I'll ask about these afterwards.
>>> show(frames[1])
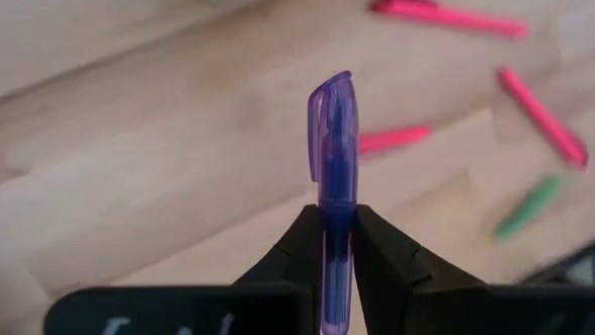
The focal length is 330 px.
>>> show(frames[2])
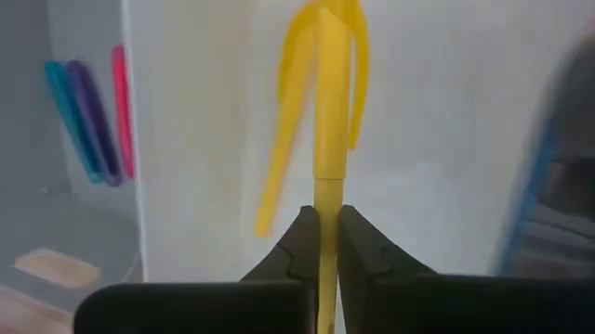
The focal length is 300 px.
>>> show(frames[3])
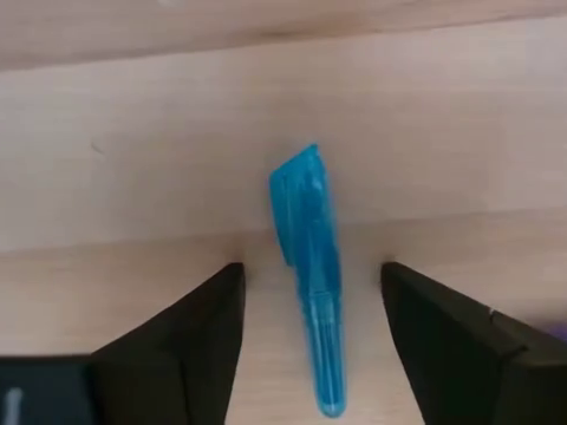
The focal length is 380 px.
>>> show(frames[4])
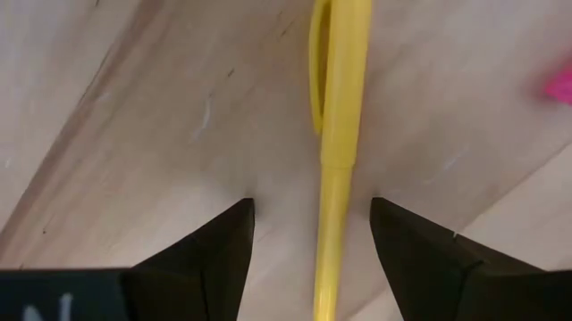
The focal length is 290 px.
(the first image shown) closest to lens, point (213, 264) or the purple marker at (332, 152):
purple marker at (332, 152)
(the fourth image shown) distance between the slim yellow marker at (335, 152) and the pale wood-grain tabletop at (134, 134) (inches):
2.7
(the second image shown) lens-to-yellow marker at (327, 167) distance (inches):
3.9
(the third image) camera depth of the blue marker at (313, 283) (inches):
4.0
